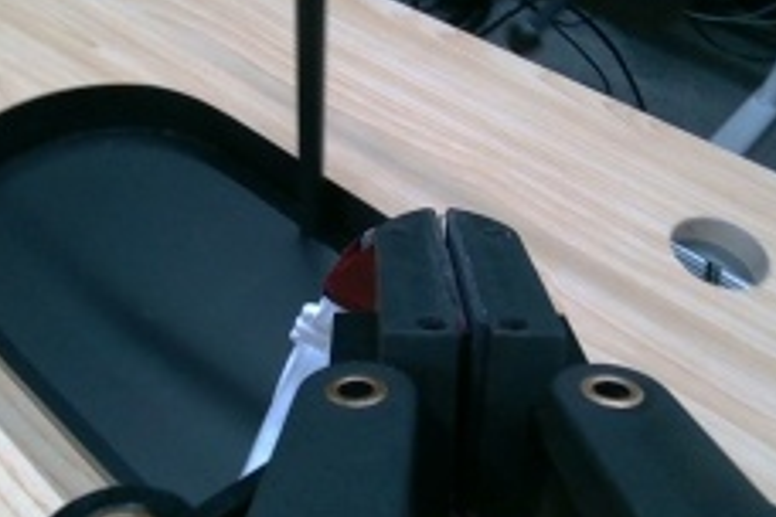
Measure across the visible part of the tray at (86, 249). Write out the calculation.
True span ≈ 15.7 cm
Edge pixels: (19, 380), (271, 146)
Span in pixels = √((271 - 19)² + (380 - 146)²) = 344 px
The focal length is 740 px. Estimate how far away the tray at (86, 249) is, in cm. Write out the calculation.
Depth = focal length · true span / span in pixels = 740 · 15.7 / 344 = 33.8 cm
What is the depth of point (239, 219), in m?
0.36
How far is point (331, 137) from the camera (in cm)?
41.8
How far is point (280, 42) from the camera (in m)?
0.48
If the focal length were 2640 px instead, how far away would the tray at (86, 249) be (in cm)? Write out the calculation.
Depth = focal length · true span / span in pixels = 2640 · 15.7 / 344 = 120.5 cm
